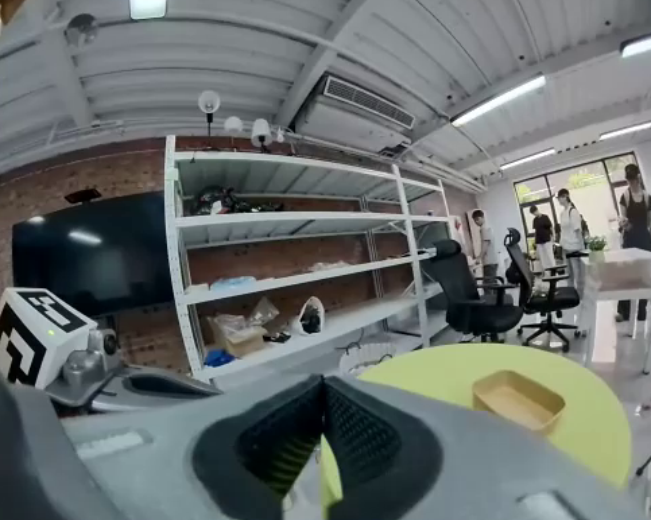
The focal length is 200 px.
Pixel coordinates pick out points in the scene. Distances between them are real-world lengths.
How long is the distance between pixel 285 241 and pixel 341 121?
145.5 centimetres

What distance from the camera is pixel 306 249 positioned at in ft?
6.919

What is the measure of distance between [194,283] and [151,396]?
1714 mm

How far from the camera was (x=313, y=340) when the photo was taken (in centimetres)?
131.0

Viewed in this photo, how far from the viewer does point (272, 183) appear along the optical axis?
5.691 feet

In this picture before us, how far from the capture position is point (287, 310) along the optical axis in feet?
6.308

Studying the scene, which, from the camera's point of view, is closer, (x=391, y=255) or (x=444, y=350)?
(x=444, y=350)

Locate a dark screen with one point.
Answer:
(95,255)

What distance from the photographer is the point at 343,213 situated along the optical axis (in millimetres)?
1569

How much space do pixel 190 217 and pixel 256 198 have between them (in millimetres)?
919

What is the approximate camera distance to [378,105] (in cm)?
192.3

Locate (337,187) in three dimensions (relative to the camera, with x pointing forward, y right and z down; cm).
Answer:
(213.7, 13.0, -77.0)

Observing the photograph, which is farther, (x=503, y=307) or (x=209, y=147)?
(x=209, y=147)

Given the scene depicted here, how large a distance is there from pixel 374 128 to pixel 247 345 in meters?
2.582

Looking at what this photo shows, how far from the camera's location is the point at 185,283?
4.618 ft

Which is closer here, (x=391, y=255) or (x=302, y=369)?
(x=302, y=369)

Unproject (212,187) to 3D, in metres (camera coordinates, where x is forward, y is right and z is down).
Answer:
(1.224, -0.743, -0.488)

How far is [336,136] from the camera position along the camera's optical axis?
7.514ft
